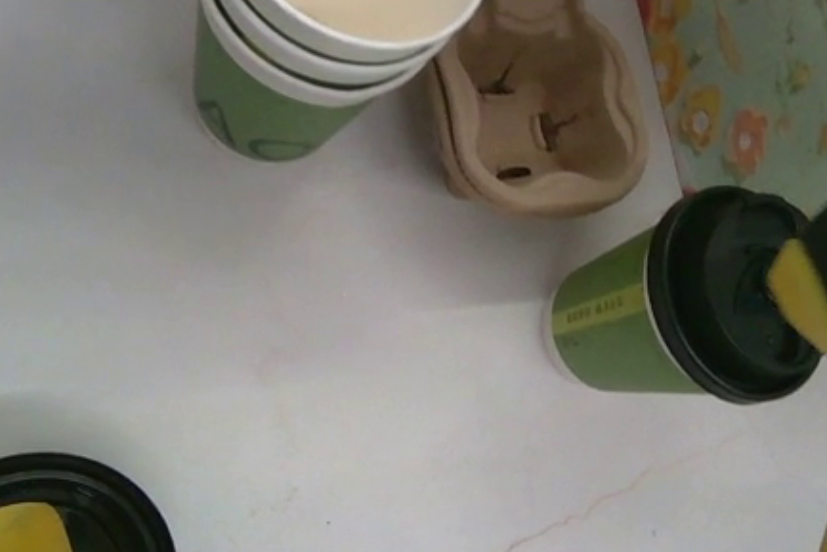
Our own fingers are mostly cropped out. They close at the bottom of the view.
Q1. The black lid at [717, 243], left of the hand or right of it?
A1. Right

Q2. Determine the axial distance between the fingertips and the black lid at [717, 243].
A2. 18.8 centimetres

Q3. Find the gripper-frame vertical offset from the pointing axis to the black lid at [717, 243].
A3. Down: 4.4 centimetres

